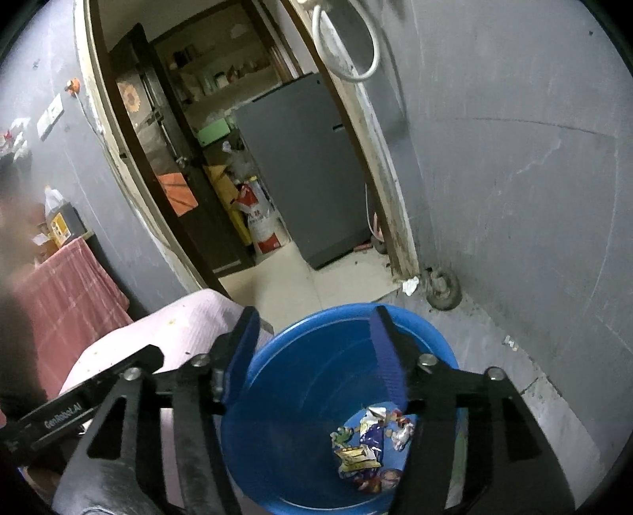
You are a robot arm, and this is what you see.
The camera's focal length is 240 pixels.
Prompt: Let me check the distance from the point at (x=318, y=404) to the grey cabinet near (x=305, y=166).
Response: Roughly 90.2 cm.

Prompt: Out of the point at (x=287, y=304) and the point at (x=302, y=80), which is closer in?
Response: The point at (x=302, y=80).

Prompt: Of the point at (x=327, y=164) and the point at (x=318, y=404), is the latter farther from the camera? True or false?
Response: False.

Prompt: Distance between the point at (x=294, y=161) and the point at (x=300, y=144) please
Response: Roughly 7.8 cm.

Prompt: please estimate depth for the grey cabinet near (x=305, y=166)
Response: Roughly 100.5 cm.

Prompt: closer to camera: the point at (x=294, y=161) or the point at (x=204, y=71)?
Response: The point at (x=294, y=161).

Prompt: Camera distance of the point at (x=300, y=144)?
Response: Roughly 96.4 cm.

